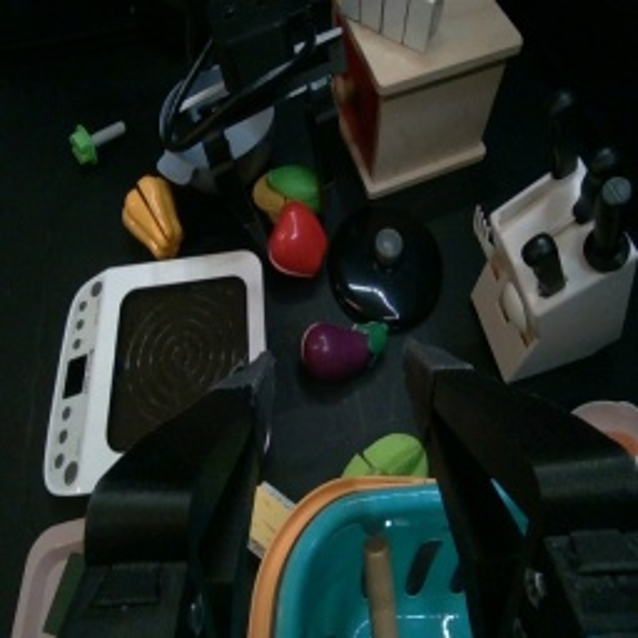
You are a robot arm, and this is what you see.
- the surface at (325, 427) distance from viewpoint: 34.3 centimetres
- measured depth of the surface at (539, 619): 7.4 centimetres
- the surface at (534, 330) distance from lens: 29.2 centimetres
